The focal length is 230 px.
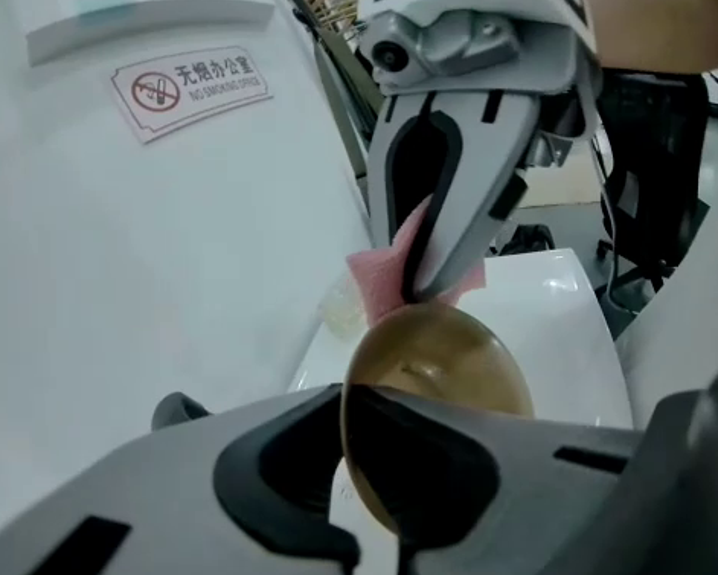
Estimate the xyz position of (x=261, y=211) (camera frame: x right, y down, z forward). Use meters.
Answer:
(-0.148, -0.116, 0.320)

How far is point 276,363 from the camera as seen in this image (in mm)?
332

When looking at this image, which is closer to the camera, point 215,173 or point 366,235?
point 215,173

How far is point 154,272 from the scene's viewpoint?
0.20 m

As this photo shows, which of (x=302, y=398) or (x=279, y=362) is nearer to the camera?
(x=302, y=398)

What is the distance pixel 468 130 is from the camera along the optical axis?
7.7 cm

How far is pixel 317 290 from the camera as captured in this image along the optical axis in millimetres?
415

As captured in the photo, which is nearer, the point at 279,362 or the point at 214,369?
the point at 214,369

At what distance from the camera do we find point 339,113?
0.42 m

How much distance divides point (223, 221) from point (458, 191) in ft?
0.96

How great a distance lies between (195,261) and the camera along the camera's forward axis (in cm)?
24.1

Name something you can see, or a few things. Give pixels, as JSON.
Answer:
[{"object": "brown bowl", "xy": [448, 363]}]

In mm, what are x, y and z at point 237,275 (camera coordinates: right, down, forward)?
(-165, -16, 287)

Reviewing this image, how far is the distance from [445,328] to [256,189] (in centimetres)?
32.2

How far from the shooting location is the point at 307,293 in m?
0.39

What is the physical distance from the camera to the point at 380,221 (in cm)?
12.4

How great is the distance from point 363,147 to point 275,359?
47.4 cm

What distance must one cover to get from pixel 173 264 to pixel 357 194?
43.5cm
